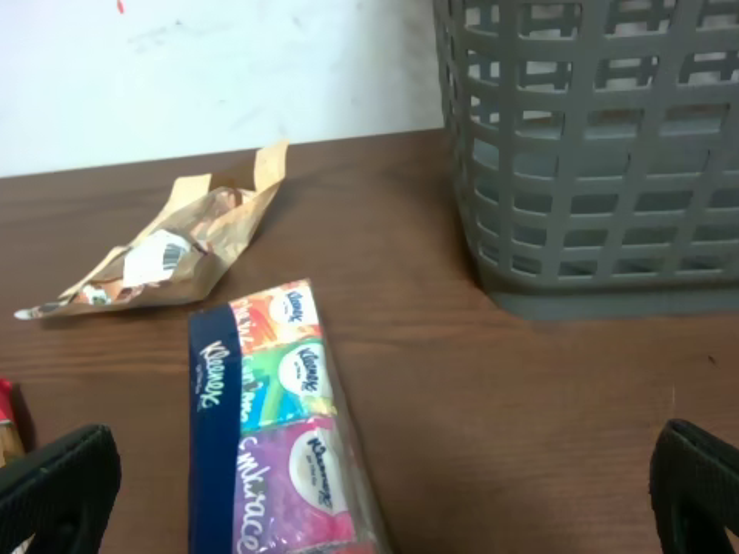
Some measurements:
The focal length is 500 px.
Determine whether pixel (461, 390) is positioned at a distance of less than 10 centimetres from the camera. no
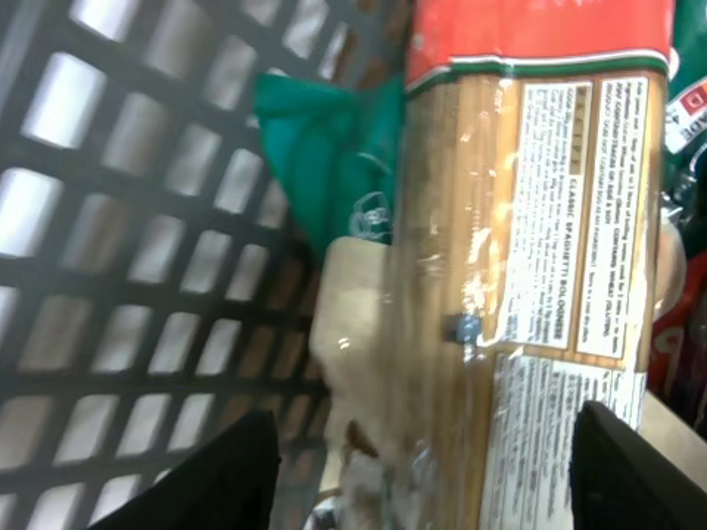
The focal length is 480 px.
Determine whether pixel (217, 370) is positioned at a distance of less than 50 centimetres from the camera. yes
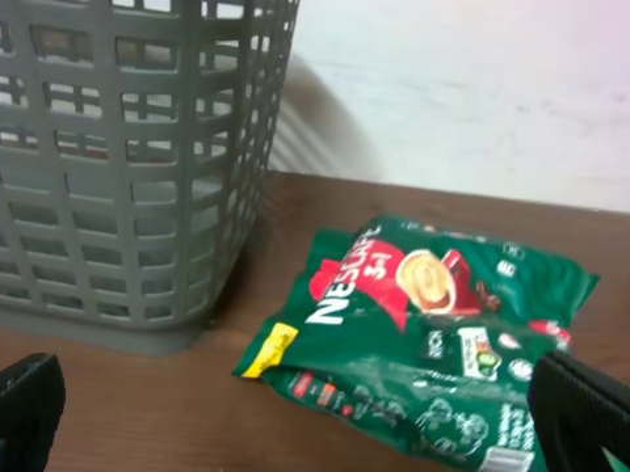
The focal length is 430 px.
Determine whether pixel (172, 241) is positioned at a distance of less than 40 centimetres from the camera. yes
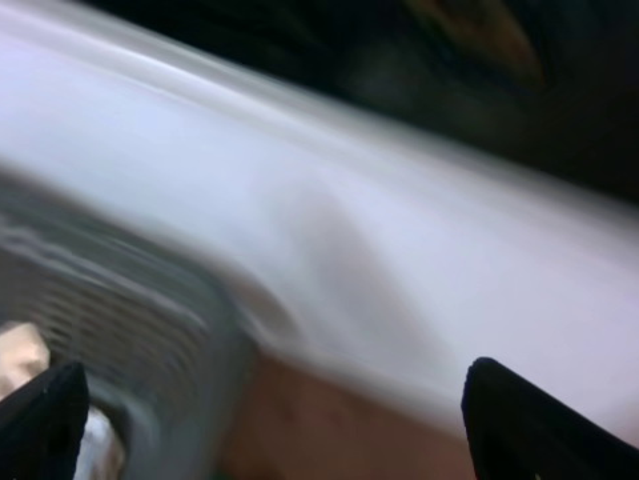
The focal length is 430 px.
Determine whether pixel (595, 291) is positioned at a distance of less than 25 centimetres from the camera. no
